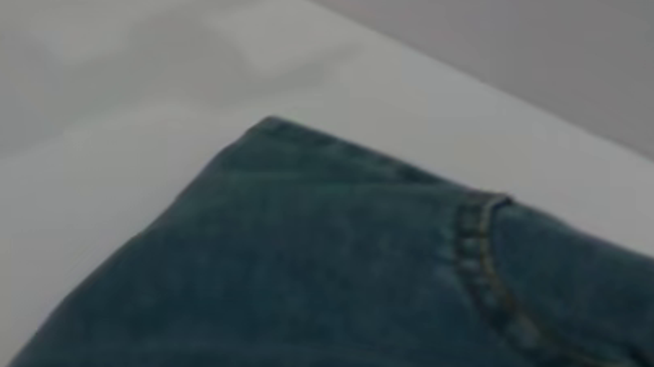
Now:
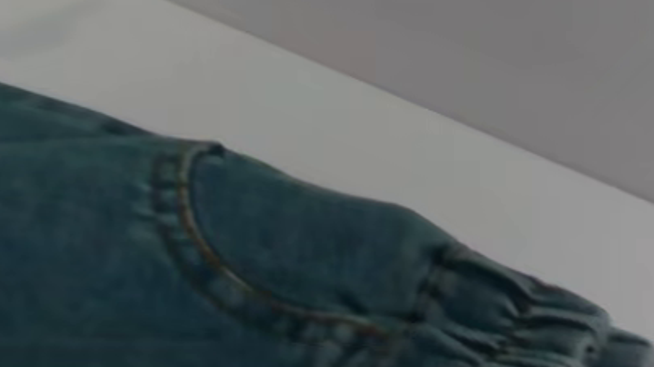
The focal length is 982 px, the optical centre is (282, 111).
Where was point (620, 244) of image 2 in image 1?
out of view
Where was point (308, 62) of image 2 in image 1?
[563, 122]
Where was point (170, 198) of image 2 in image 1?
[471, 246]
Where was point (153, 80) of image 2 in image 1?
[420, 131]
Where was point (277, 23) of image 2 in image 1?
[535, 84]
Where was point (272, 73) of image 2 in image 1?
[530, 131]
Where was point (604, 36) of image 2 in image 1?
out of view
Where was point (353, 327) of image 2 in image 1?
out of view
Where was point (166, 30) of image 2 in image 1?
[429, 84]
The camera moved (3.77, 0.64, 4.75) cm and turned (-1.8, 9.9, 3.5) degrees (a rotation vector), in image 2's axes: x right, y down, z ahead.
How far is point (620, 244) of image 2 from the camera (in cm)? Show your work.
Same point in image 1: out of view, so can't triangulate
Depth ≈ 34.7 cm
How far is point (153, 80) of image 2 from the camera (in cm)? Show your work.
Same point in image 1: (420, 131)
Lens distortion: small
Without the rotation = (420, 131) rotated by (1.8, -9.9, -3.5) degrees = (250, 97)
Parallax in x = 250 − 153 = 97 px
Pixels from centre = 250 − 282 = -32 px
Depth = (focal length × move right − pixels from centre × move ahead) / parallax = (982 × 3.77 − (-32) × 4.75) / 97 = (3702.14 − (-152)) / 97 = 3854.14 / 97 = 39.7 cm
